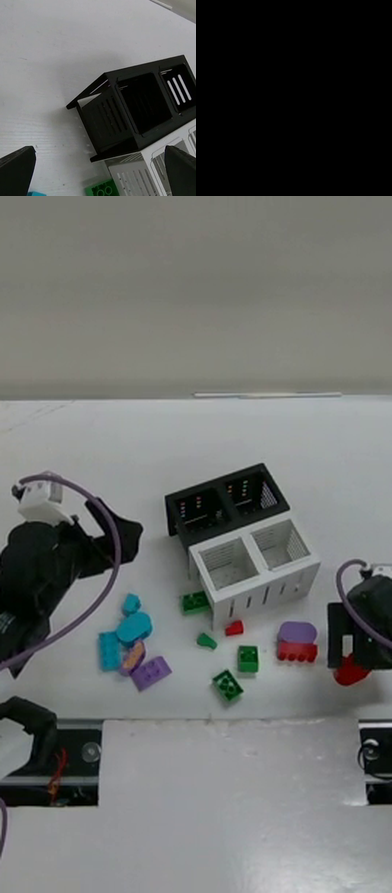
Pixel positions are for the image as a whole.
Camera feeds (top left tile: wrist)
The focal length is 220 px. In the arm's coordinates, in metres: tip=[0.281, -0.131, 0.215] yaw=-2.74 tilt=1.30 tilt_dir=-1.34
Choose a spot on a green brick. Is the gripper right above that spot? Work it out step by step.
Green brick: pixel (102, 193)
Going straight down, the gripper lands at: (27, 180)
Offset right in the picture ~ 0.115 m
Offset up in the picture ~ -0.015 m
Picture right, in the arm's axes = (cos(yaw), sin(yaw)) = (cos(-2.74), sin(-2.74)) = (-0.920, -0.391)
Picture up, in the arm's axes = (-sin(yaw), cos(yaw)) = (0.391, -0.920)
Move = offset right * picture right + offset up * picture up = 0.115 * (-0.920, -0.391) + (-0.015) * (0.391, -0.920) = (-0.112, -0.031) m
Target = tip + move = (0.281, -0.131) + (-0.112, -0.031) = (0.169, -0.162) m
Length of the move = sqrt((-0.112)**2 + (-0.031)**2) = 0.116 m
Lined up (within 0.02 m)? 0.116 >= 0.02, so no
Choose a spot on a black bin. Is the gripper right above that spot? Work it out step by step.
Black bin: pixel (105, 120)
Going straight down, the gripper lands at: (27, 180)
Offset right in the picture ~ 0.084 m
Offset up in the picture ~ 0.084 m
Picture right, in the arm's axes = (cos(yaw), sin(yaw)) = (cos(-2.74), sin(-2.74)) = (-0.920, -0.391)
Picture up, in the arm's axes = (-sin(yaw), cos(yaw)) = (0.391, -0.920)
Move = offset right * picture right + offset up * picture up = 0.084 * (-0.920, -0.391) + 0.084 * (0.391, -0.920) = (-0.044, -0.110) m
Target = tip + move = (0.281, -0.131) + (-0.044, -0.110) = (0.237, -0.241) m
Length of the move = sqrt((-0.044)**2 + (-0.110)**2) = 0.118 m
Lined up (within 0.02 m)? 0.118 >= 0.02, so no
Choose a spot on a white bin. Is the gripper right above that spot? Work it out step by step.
White bin: pixel (138, 182)
Going straight down, the gripper lands at: (27, 180)
Offset right in the picture ~ 0.136 m
Offset up in the picture ~ -0.002 m
Picture right, in the arm's axes = (cos(yaw), sin(yaw)) = (cos(-2.74), sin(-2.74)) = (-0.920, -0.391)
Picture up, in the arm's axes = (-sin(yaw), cos(yaw)) = (0.391, -0.920)
Move = offset right * picture right + offset up * picture up = 0.136 * (-0.920, -0.391) + (-0.002) * (0.391, -0.920) = (-0.126, -0.051) m
Target = tip + move = (0.281, -0.131) + (-0.126, -0.051) = (0.155, -0.182) m
Length of the move = sqrt((-0.126)**2 + (-0.051)**2) = 0.136 m
Lined up (within 0.02 m)? 0.136 >= 0.02, so no
